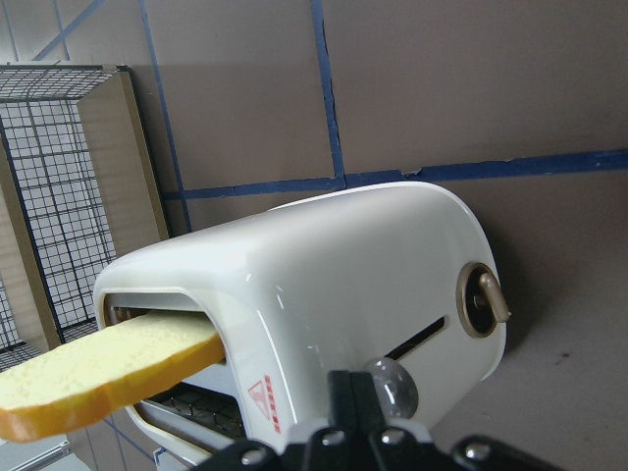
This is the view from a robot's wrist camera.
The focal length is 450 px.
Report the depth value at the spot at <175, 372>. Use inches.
7.6 in
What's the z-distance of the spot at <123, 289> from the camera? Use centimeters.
25.3 cm
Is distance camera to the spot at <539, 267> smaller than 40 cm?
yes
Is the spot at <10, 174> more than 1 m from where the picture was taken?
no
